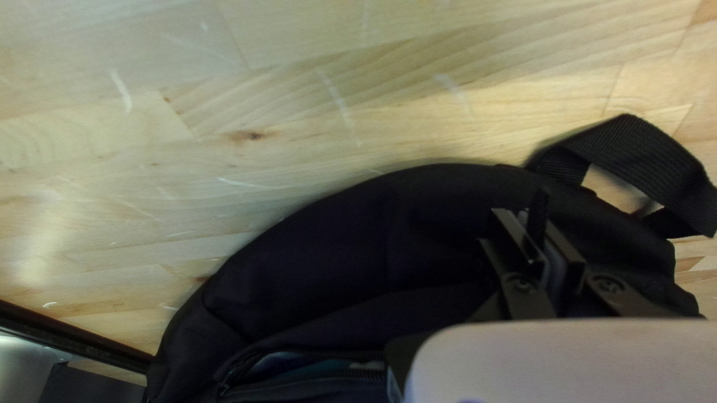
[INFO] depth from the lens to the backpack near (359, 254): 22.0 cm.
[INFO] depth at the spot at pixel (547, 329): 7.9 cm.
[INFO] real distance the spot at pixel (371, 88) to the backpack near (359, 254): 9.6 cm.
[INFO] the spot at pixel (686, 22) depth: 13.7 cm.
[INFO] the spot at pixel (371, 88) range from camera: 15.8 cm.
